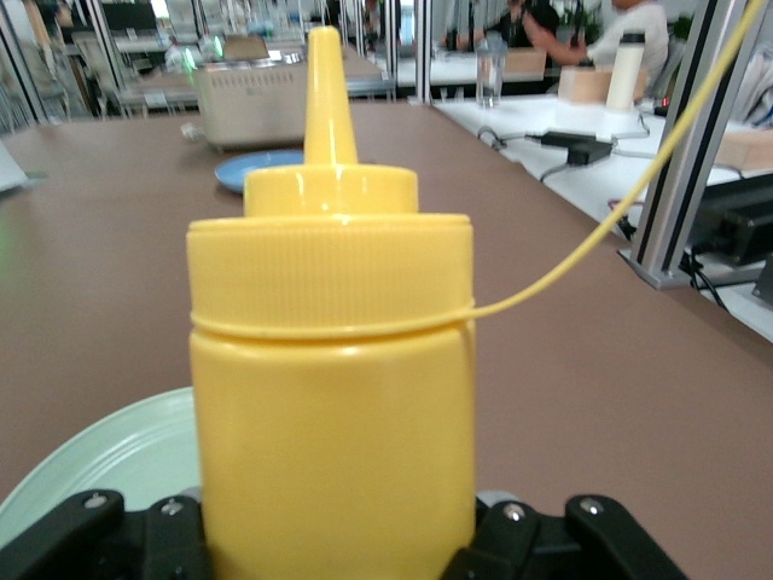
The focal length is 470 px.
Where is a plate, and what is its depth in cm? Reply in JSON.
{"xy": [232, 172], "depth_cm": 86.1}
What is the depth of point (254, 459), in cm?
8.2
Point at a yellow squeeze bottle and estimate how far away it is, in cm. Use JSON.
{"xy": [333, 332], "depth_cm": 7.7}
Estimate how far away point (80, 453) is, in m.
0.308
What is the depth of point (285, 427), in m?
0.079
